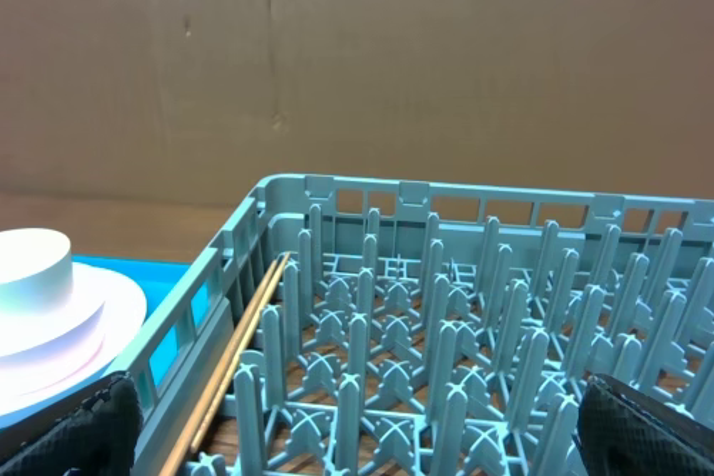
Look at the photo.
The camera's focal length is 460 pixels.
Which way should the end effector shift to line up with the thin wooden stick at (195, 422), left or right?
left
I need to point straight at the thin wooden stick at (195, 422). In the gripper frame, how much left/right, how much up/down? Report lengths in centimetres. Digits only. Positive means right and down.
[-9.7, 14.8]
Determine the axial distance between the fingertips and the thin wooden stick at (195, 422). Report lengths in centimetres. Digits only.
12.9
